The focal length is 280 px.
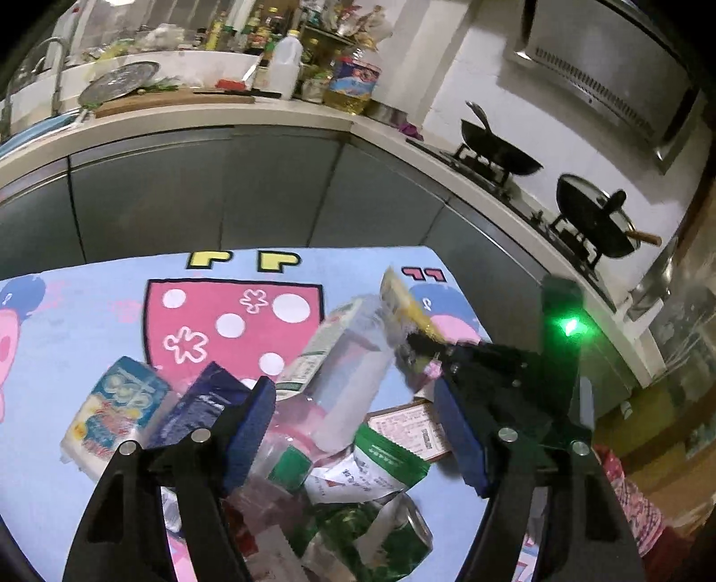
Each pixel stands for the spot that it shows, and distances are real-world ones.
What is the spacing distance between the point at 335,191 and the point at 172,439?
0.872 m

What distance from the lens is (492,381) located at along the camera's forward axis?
0.168 m

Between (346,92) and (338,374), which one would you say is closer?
(338,374)

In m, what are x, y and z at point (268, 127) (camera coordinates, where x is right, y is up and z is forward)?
(-0.209, 0.443, 0.544)

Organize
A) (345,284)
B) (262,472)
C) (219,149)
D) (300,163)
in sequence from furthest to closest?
(300,163)
(219,149)
(345,284)
(262,472)

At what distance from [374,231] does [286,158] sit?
344 mm

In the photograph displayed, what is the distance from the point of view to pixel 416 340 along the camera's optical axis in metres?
0.247

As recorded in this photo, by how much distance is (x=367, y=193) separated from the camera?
0.783 metres

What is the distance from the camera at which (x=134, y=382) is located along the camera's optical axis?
14.8 cm

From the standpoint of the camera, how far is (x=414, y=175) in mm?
668

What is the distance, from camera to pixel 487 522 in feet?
0.133

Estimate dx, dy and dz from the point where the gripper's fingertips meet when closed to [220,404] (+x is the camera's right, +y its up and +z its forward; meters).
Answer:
(-0.084, -0.026, 0.021)

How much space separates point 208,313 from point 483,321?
663 mm

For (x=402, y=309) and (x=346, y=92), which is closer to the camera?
(x=402, y=309)

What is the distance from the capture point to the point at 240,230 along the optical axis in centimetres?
73.1

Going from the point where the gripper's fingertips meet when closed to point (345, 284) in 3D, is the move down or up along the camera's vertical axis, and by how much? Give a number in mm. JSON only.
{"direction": "up", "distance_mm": 65}

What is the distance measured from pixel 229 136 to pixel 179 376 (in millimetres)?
553

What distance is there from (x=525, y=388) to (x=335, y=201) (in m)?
0.846

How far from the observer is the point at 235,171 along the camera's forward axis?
576 mm

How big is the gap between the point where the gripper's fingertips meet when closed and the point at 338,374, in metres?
0.136

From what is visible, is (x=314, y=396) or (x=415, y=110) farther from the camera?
(x=415, y=110)

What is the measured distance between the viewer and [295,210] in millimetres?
847

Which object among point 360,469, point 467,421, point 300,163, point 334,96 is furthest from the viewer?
point 334,96

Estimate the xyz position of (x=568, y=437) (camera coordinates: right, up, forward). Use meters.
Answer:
(0.137, -0.083, 0.121)

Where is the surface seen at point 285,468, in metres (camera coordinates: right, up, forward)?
(-0.041, -0.097, 0.142)

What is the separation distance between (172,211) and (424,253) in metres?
0.566

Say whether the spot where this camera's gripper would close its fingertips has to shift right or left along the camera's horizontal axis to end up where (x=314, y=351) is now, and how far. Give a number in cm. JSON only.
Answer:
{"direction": "left", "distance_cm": 3.0}
